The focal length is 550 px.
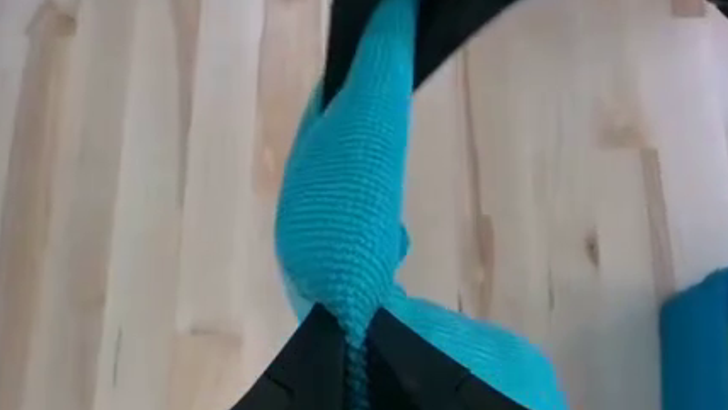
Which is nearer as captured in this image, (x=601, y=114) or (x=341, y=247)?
(x=341, y=247)

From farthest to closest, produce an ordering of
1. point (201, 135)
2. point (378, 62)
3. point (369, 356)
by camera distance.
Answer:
1. point (201, 135)
2. point (378, 62)
3. point (369, 356)

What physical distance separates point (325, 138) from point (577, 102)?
1.001 ft

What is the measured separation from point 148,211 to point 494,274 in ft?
0.738

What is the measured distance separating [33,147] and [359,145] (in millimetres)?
329

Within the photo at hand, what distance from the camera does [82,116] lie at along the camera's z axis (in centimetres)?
36.8

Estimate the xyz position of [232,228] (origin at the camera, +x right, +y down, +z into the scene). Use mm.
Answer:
(-86, 15, 351)

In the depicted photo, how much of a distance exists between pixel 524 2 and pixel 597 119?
0.098 metres

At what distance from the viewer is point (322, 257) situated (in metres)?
0.104

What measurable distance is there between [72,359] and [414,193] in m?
0.240

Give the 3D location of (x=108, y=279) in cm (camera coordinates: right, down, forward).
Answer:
(-16.4, 4.8, 33.8)

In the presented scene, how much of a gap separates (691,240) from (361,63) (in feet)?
1.001

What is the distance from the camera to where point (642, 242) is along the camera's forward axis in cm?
36.2

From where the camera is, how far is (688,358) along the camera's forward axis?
31.1 centimetres

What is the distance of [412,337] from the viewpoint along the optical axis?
89mm

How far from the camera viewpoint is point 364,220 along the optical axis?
109mm

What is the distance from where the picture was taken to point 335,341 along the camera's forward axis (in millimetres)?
86

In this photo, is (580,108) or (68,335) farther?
(580,108)

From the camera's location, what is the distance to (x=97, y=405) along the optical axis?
317 mm

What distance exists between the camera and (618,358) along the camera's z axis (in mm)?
342

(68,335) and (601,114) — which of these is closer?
(68,335)

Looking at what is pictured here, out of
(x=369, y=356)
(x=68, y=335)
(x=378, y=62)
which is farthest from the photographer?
(x=68, y=335)

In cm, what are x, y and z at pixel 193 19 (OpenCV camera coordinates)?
(-12.3, -13.3, 39.3)
